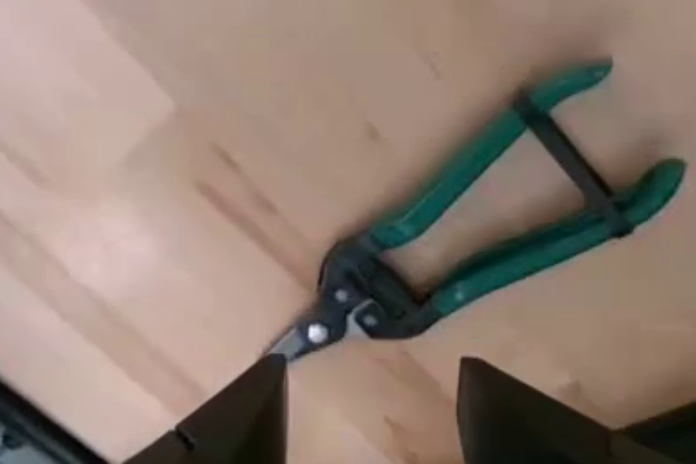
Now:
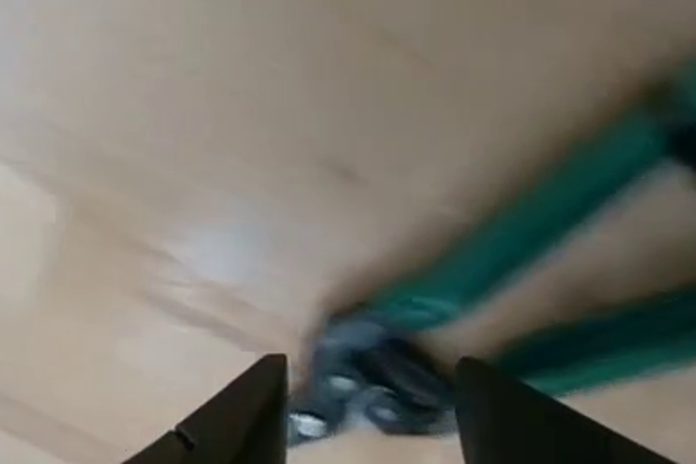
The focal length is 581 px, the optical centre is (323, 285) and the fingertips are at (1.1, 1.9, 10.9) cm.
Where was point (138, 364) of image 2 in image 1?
[174, 244]
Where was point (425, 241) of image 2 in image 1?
[404, 180]
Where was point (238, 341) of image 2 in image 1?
[259, 241]
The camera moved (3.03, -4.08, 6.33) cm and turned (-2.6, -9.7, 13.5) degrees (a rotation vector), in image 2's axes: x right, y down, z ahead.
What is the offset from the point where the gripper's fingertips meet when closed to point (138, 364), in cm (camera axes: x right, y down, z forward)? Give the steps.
Match in image 1: (174, 244)
Lens distortion: small
Without the rotation = (174, 244) rotated by (2.6, 9.7, -13.5) degrees = (266, 243)
Parallax in x = 266 - 138 = 128 px
Pixels from centre = 266 - 323 = -57 px
Depth = (focal length · move right - pixels from centre · move ahead) / parallax = (581 · 3.03 - (-57) · 6.33) / 128 = (1760.43 - (-360.81)) / 128 = 2121.24 / 128 = 16.6 cm
Right of the camera = (x - centre x) · depth / focal length = (138 - 323) · 16.6 / 581 = -5.3 cm
Down from the camera = (y - centre y) · depth / focal length = (364 - 285) · 16.6 / 581 = 2.3 cm
From the fingertips = (right, down, depth) - fingertips = (-5.3, 2.3, 16.6) - (1.1, 1.9, 10.9) = (-6.4, 0.4, 5.7) cm
Would the fingertips close on that exact spot? no
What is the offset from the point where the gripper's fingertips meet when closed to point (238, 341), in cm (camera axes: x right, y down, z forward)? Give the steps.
Match in image 1: (259, 241)
Lens distortion: small
Without the rotation = (259, 241) rotated by (2.6, 9.7, -13.5) degrees = (345, 220)
Parallax in y = 220 - 341 = -121 px
Pixels from centre = 220 - 285 = -65 px
Depth = (focal length · move down - pixels from centre · move ahead) / parallax = (581 · (-4.08) - (-65) · 6.33) / (-121) = (-2370.48 - (-411.45)) / (-121) = -1959.03 / (-121) = 16.2 cm
Right of the camera = (x - centre x) · depth / focal length = (238 - 323) · 16.2 / 581 = -2.4 cm
Down from the camera = (y - centre y) · depth / focal length = (341 - 285) · 16.2 / 581 = 1.6 cm
From the fingertips = (right, down, depth) - fingertips = (-2.4, 1.6, 16.2) - (1.1, 1.9, 10.9) = (-3.5, -0.3, 5.3) cm
Would the fingertips close on that exact spot? no
